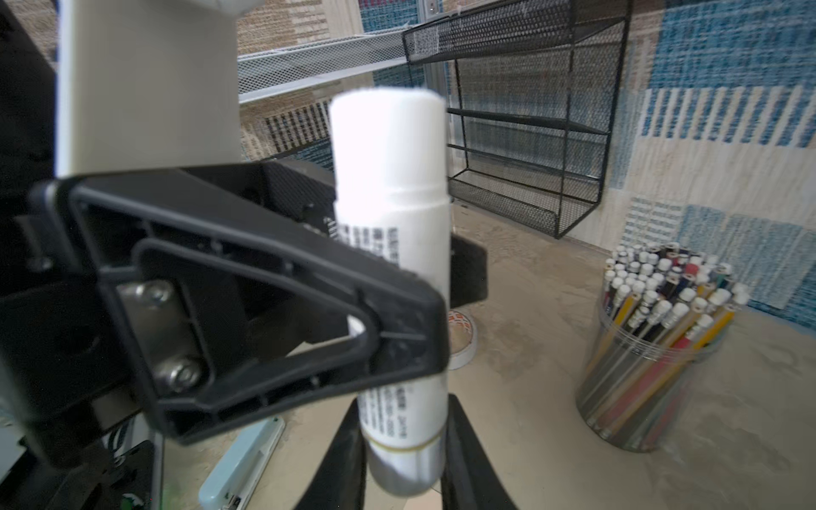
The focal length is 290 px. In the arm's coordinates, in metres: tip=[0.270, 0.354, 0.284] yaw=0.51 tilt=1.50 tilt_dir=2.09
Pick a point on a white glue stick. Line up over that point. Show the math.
White glue stick: at (393, 221)
Where the gripper would land: (400, 415)
Offset right in the image: about 0.011 m, ignoring height (the point only appears left of the landing spot because of the viewpoint)
Offset up in the image: about -0.007 m, ignoring height (the point only appears above the landing spot because of the viewpoint)
Image right, in the arm's axes = (cos(yaw), sin(yaw)) = (cos(0.51), sin(0.51)) = (0.873, 0.488)
Image up, in the arm's axes = (-sin(yaw), cos(yaw)) = (-0.488, 0.873)
Move = offset right * image right + offset up * image up = 0.011 * (0.873, 0.488) + (-0.007) * (-0.488, 0.873) = (0.013, -0.001) m
Target = tip + move = (0.270, 0.354) + (0.013, -0.001) = (0.283, 0.353) m
Length of the move = sqrt(0.013^2 + (-0.001)^2) = 0.013 m
Lined up before the move (within 0.02 m)? 0.013 < 0.02, so yes
